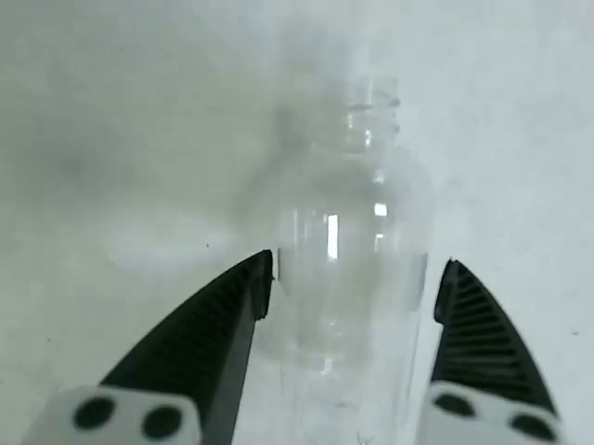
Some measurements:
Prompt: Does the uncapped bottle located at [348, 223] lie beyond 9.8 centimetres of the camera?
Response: yes

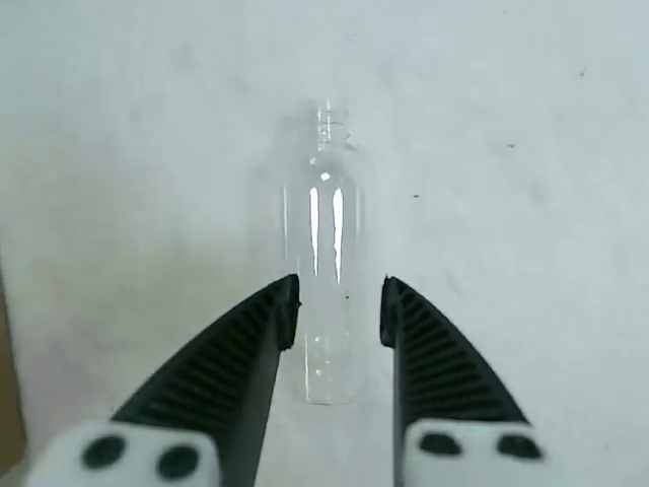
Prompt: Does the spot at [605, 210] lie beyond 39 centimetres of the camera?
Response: no

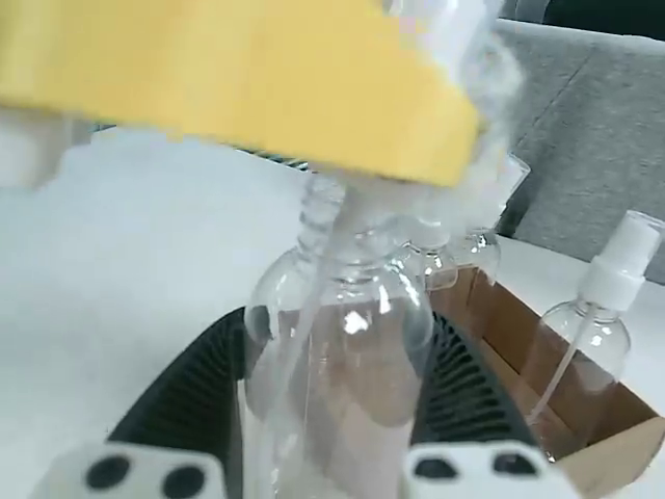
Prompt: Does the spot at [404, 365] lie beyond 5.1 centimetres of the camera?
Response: yes

